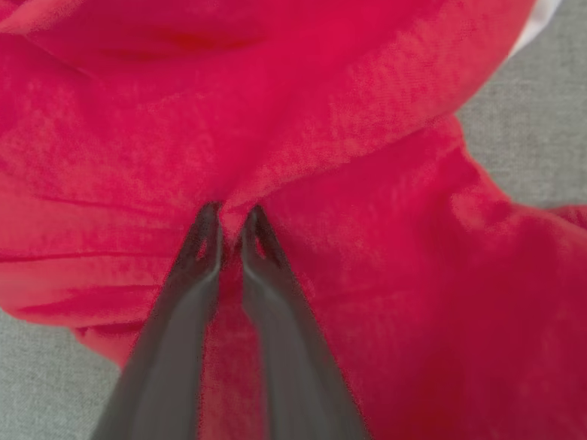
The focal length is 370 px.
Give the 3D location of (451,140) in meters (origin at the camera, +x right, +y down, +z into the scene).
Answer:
(0.040, -0.021, 0.103)

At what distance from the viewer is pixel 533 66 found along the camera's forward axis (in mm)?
106

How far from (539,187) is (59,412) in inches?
6.64

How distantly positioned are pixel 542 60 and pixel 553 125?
0.058ft

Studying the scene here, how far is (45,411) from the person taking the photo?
0.125 meters

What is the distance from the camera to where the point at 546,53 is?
0.106 m

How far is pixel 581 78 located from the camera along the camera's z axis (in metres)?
0.105

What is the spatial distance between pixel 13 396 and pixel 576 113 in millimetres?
206

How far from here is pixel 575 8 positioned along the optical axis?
105 millimetres

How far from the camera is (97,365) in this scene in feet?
0.398

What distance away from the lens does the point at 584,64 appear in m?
0.105

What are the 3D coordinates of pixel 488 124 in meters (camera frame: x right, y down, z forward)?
(0.051, -0.026, 0.107)

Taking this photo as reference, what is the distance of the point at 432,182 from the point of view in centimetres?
10.4

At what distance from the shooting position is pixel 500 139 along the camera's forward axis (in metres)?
0.107

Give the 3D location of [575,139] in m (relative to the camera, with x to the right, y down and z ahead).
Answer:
(0.071, -0.021, 0.106)

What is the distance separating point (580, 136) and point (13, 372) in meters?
0.199
